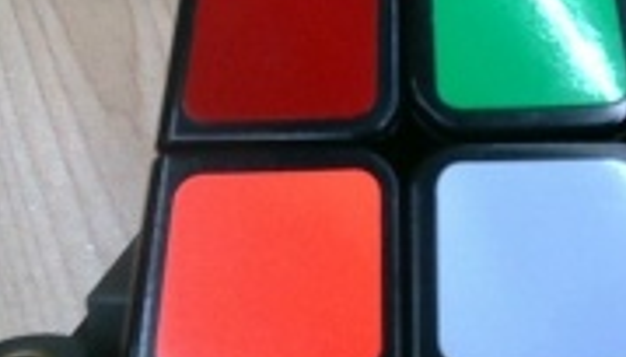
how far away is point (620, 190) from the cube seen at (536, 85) 0.5 in
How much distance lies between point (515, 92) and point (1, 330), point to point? 3.2 in
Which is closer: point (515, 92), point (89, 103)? point (515, 92)
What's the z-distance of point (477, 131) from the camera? 2.5 in
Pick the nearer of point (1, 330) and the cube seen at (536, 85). the cube seen at (536, 85)
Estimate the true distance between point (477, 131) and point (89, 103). 3.2 in
